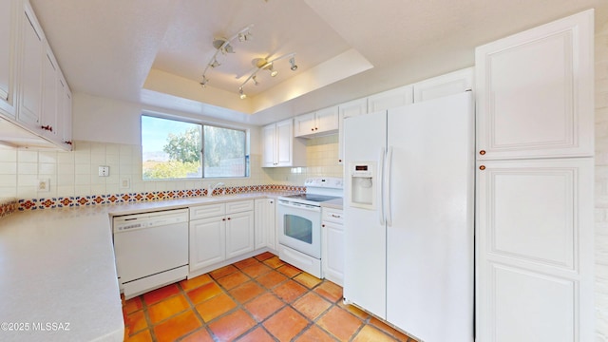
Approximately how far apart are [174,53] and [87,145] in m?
1.44

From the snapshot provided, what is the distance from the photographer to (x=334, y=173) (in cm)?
303

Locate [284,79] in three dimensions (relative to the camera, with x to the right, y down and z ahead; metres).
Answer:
(-0.24, -1.12, 2.51)

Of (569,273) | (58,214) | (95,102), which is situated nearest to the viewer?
(569,273)

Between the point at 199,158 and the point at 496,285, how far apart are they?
3.47m

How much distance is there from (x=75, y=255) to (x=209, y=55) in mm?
1829

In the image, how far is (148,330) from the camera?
5.41 ft

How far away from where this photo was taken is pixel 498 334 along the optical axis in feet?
4.17

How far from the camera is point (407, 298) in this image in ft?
5.03

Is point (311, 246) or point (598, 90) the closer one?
point (598, 90)

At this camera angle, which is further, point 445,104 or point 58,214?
point 58,214

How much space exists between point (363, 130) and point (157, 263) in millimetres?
2461

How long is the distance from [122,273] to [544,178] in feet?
10.9

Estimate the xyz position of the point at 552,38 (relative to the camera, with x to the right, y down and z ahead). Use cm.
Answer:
(141, -75, 117)

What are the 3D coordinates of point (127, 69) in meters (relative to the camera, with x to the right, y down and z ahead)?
(-1.47, -0.84, 1.72)

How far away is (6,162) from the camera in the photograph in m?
1.80

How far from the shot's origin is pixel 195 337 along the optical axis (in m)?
1.58

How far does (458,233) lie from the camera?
132 cm

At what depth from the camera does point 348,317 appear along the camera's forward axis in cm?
180

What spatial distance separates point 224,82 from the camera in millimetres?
2535

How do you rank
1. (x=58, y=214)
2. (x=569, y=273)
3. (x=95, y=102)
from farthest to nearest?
1. (x=95, y=102)
2. (x=58, y=214)
3. (x=569, y=273)

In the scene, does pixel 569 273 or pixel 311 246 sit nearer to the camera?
pixel 569 273

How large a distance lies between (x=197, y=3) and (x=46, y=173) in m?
2.22
